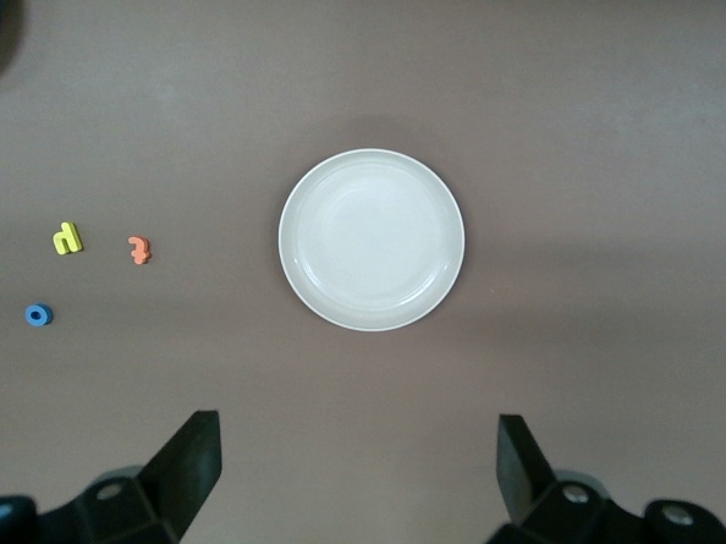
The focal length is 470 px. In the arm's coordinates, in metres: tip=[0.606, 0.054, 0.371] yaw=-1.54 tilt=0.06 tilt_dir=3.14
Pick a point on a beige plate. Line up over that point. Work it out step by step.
Beige plate: at (373, 238)
Where the gripper would land: (381, 248)
Gap right in the image ≈ -0.009 m
Gap up in the image ≈ 0.010 m
Image right, in the arm's axes = (cos(yaw), sin(yaw)) = (cos(-1.54), sin(-1.54)) = (0.031, -1.000)
Image up, in the arm's axes = (-sin(yaw), cos(yaw)) = (1.000, 0.031)
Move = gap right × image right + gap up × image up = -0.009 × (0.031, -1.000) + 0.010 × (1.000, 0.031) = (0.010, 0.009) m
Goal = tip + move = (0.606, 0.054) + (0.010, 0.009) = (0.616, 0.063) m
Distance to move = √(0.010² + 0.009²) = 0.013 m
Lined up before moving (within 0.02 m)? 0.013 < 0.02, so yes
